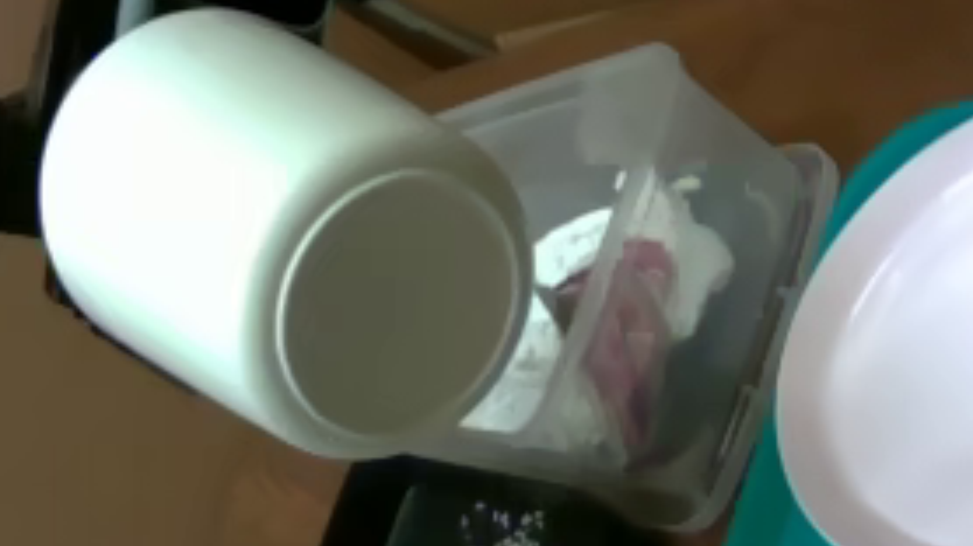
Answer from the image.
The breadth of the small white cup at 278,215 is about 6 cm.
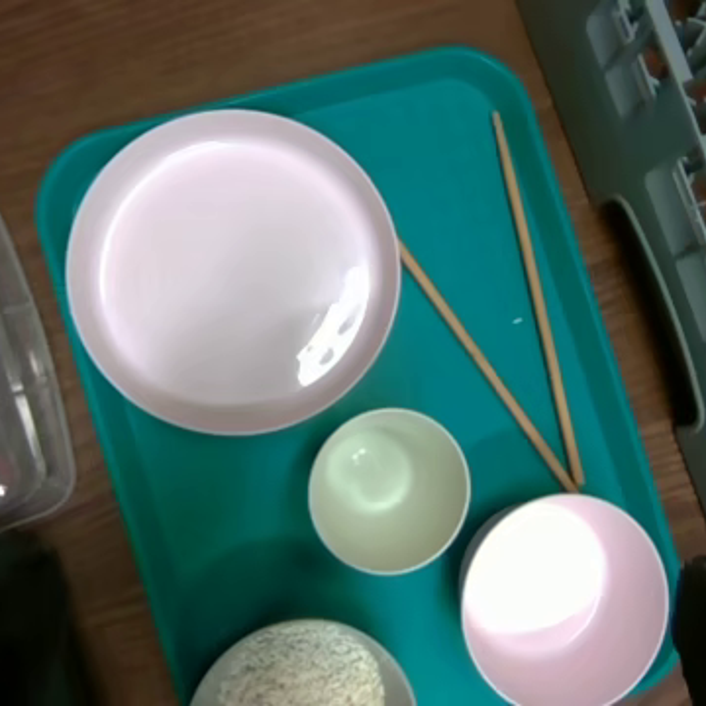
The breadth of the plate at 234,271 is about 18 cm.
